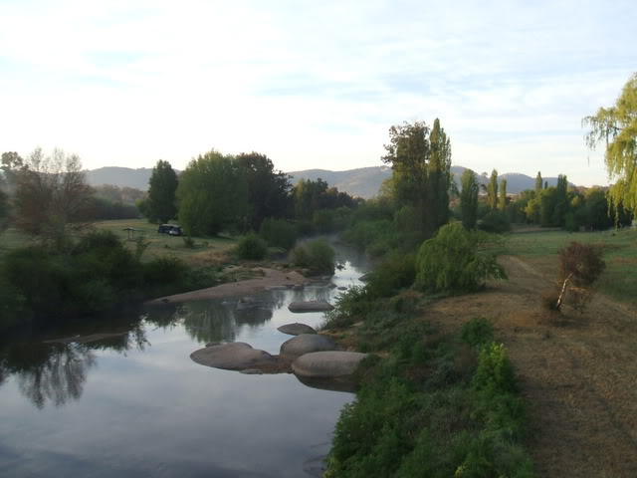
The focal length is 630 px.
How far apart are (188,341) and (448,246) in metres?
12.0

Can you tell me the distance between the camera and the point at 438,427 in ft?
38.6

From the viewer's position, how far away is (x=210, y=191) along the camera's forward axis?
69.1 metres

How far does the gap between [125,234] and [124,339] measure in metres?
35.4

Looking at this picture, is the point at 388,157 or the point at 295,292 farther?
the point at 388,157

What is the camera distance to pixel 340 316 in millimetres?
27531

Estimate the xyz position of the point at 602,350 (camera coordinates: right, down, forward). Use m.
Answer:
(7.22, 2.82, 16.03)

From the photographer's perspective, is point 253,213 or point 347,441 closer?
point 347,441

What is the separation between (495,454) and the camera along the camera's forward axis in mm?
9281

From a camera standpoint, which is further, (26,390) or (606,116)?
(606,116)

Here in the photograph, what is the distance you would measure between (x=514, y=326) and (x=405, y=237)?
32.2m

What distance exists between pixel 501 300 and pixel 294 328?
8.89 metres

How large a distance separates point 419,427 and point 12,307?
68.7 feet

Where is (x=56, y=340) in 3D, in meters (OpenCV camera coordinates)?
(-10.86, 4.18, 26.11)

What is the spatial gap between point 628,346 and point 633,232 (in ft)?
145

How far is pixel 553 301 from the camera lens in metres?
19.8

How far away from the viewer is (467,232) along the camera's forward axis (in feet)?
92.5

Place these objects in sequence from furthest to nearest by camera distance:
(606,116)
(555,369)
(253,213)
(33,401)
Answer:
(253,213) → (606,116) → (33,401) → (555,369)

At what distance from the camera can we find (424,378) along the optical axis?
53.2ft

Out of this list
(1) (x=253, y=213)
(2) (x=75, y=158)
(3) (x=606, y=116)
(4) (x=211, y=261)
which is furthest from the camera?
(1) (x=253, y=213)

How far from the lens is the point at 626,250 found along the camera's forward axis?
1699 inches

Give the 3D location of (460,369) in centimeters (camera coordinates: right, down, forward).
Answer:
(346, 319, 1537)

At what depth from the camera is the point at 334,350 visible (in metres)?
22.5
